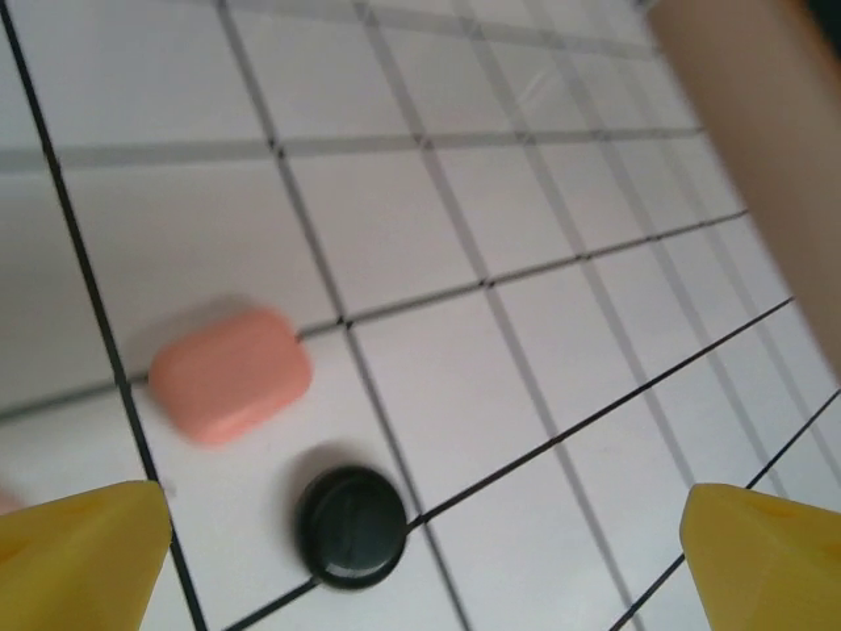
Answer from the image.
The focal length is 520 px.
What does the pink rounded-rectangular case at (230,373) measure across?

58 millimeters.

Looking at this photo, what's the depth of the black round case at (351,527)?

207 millimeters.

How far off is the black round case at (351,527) from the pink rounded-rectangular case at (230,373)?

78 millimeters.

